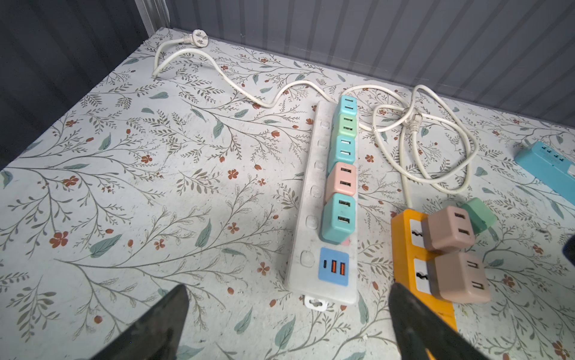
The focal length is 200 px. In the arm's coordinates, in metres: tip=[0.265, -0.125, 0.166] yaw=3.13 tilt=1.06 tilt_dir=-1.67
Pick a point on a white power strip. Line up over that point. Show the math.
White power strip: at (310, 193)
Spot straight below the gripper: (266, 310)
Gap right in the picture: about 0.051 m
Gap up in the picture: about 0.124 m
Picture right, in the arm's axes = (cos(yaw), sin(yaw)) = (cos(3.13), sin(3.13)) = (-1.000, 0.012)
Picture up, in the arm's axes = (-sin(yaw), cos(yaw)) = (-0.012, -1.000)
Move = gap right * picture right + gap up * picture up = 0.051 * (-1.000, 0.012) + 0.124 * (-0.012, -1.000) = (-0.052, -0.123) m
Target = tip + move = (0.265, -0.125) + (-0.052, -0.123) = (0.213, -0.248) m
Length of the move = sqrt((-0.052)^2 + (-0.123)^2) = 0.134 m
Lined up before the move (within 0.02 m)? 0.134 >= 0.02, so no
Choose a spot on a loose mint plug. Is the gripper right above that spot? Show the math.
Loose mint plug: at (477, 215)
Spot straight below the gripper: (266, 310)
Gap right in the picture: about 0.299 m
Gap up in the picture: about 0.110 m
Picture right, in the arm's axes = (cos(yaw), sin(yaw)) = (cos(3.13), sin(3.13)) = (-1.000, 0.012)
Picture up, in the arm's axes = (-sin(yaw), cos(yaw)) = (-0.012, -1.000)
Move = gap right * picture right + gap up * picture up = 0.299 * (-1.000, 0.012) + 0.110 * (-0.012, -1.000) = (-0.300, -0.106) m
Target = tip + move = (0.265, -0.125) + (-0.300, -0.106) = (-0.035, -0.231) m
Length of the move = sqrt((-0.300)^2 + (-0.106)^2) = 0.318 m
Lined up (within 0.02 m)? 0.318 >= 0.02, so no
